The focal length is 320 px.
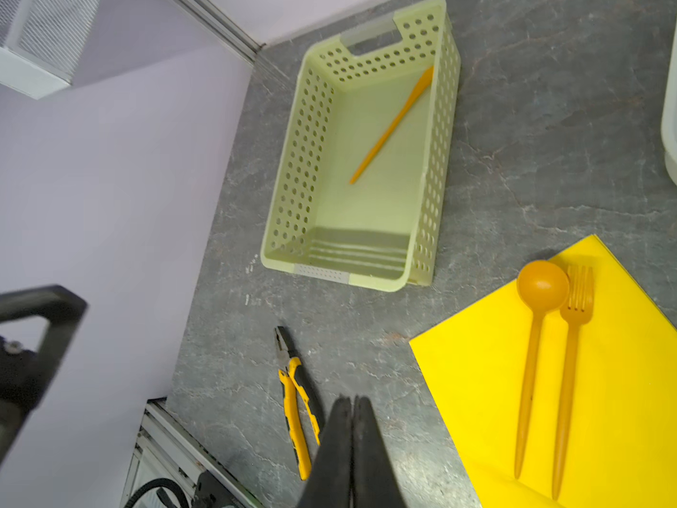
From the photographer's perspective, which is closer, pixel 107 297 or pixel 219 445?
pixel 219 445

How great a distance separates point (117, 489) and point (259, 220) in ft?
1.813

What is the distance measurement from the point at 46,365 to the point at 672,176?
420mm

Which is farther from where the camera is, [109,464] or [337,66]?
[109,464]

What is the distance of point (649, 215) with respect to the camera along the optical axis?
25.8cm

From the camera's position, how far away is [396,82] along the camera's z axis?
1.437ft

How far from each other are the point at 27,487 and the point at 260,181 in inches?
23.09

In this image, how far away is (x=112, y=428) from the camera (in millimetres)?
633

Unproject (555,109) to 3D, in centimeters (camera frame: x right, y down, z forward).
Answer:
(22.2, -13.8, 31.3)

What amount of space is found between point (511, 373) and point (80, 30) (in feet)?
1.959

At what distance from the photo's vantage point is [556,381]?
0.916 feet

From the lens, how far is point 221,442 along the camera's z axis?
0.527m

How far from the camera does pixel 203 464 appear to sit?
54.4cm

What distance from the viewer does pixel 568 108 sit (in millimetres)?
306

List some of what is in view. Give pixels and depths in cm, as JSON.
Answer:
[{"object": "spoon", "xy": [541, 285], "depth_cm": 28.1}, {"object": "fork", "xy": [574, 303], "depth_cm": 27.6}]

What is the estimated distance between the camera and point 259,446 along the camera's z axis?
0.476 meters

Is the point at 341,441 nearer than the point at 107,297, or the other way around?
the point at 341,441

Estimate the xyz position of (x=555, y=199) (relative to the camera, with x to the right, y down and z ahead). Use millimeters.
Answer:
(210, -50, 302)
